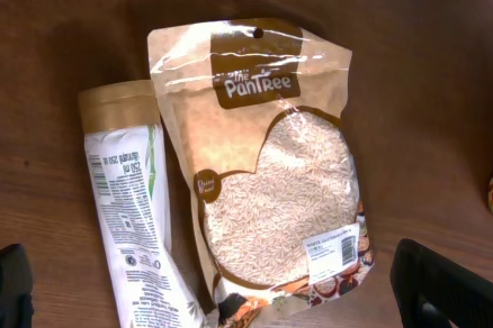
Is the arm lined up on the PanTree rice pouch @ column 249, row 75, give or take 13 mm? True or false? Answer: false
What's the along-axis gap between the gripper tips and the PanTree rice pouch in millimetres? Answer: 193 mm
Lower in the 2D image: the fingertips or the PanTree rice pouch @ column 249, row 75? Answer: the fingertips
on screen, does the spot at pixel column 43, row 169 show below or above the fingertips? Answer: above
